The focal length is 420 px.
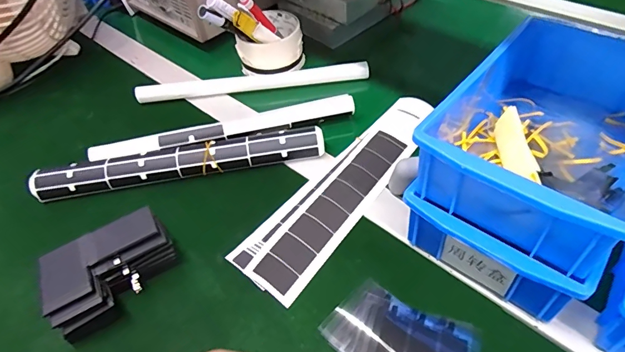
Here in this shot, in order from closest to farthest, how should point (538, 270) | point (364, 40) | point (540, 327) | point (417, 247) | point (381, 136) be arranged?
point (538, 270), point (540, 327), point (417, 247), point (381, 136), point (364, 40)

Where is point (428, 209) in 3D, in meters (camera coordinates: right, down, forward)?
(0.087, 0.025, 0.312)

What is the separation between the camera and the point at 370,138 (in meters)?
0.446

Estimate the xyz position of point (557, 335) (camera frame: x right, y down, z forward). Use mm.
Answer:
(178, 116, 303)

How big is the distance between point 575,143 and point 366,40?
0.363 m

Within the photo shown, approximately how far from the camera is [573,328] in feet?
0.997

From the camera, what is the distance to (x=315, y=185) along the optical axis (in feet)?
1.354

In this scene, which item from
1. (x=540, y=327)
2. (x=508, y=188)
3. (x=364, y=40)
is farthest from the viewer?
(x=364, y=40)

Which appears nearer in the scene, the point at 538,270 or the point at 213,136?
the point at 538,270

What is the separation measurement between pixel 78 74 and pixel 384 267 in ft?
1.697

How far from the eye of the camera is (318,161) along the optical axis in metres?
0.436

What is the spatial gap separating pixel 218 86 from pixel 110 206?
0.654ft

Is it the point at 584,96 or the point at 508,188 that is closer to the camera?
the point at 508,188

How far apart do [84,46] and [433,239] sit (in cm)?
59.1

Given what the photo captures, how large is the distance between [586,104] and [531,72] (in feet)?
0.179

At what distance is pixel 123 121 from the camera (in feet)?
1.695

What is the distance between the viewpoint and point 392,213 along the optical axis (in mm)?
395

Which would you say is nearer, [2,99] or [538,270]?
[538,270]

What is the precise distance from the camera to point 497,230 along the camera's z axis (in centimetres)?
28.3

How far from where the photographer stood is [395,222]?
1.276ft

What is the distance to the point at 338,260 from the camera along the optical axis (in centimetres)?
36.2

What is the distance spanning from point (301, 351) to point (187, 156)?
0.229m

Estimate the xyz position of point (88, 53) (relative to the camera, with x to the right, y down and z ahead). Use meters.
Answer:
(-0.337, -0.184, 0.626)
